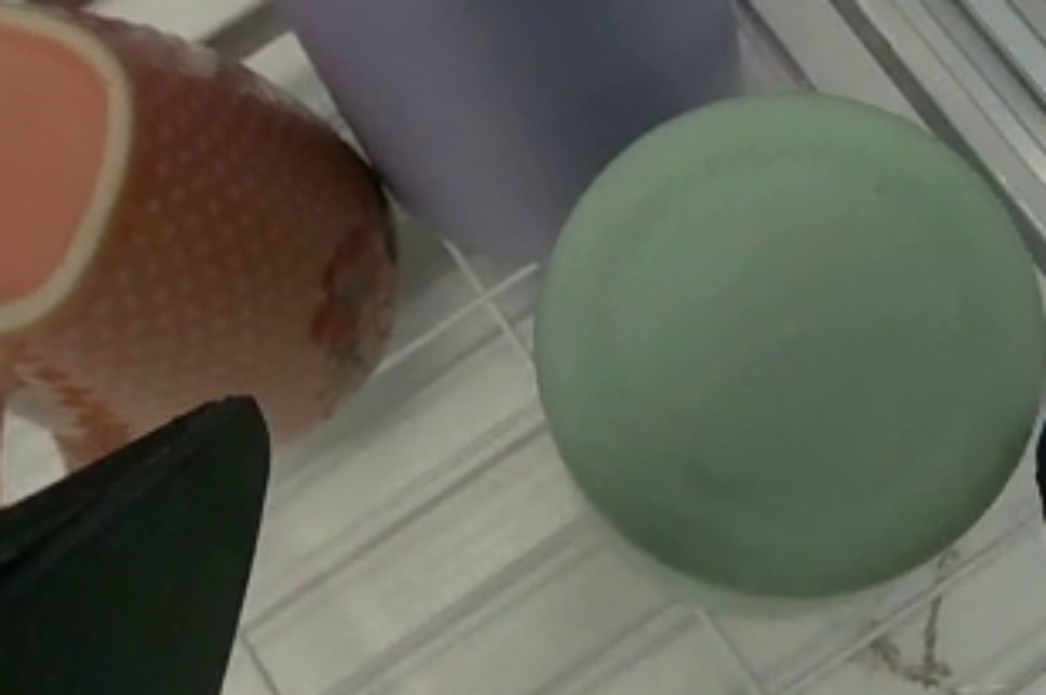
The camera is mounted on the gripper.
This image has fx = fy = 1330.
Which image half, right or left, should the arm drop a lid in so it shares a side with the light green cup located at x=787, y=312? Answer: right
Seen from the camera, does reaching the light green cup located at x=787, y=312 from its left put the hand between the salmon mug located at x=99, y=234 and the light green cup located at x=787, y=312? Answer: yes
